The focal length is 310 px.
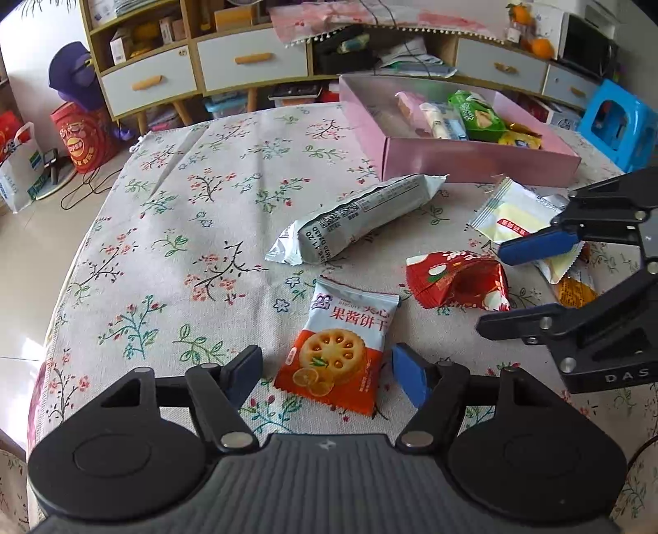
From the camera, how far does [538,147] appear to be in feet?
0.986

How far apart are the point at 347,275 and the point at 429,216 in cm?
8.8

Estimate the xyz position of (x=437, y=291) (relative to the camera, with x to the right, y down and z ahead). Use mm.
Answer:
(62, 7, 162)

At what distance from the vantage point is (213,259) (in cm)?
20.5

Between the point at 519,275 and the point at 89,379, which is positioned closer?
the point at 89,379

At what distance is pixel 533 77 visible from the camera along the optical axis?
0.860m

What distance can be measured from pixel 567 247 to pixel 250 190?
0.809ft

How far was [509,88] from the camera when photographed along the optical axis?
3.019ft

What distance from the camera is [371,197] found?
0.195 metres

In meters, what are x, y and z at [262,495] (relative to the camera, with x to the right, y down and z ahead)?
(-0.011, 0.038, 0.043)

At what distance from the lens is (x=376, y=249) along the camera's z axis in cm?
20.6

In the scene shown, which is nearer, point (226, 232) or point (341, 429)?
point (341, 429)

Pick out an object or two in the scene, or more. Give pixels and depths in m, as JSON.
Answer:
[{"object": "pink box", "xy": [473, 158], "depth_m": 0.235}, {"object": "long silver packet", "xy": [358, 218], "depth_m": 0.190}, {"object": "orange-and-white biscuit packet", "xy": [337, 353], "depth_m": 0.150}, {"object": "red packet", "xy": [457, 284], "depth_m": 0.164}]

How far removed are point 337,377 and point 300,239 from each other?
0.265 ft

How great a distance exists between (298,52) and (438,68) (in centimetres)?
49.8

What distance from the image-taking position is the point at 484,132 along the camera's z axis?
0.282 m

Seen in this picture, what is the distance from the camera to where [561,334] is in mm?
103
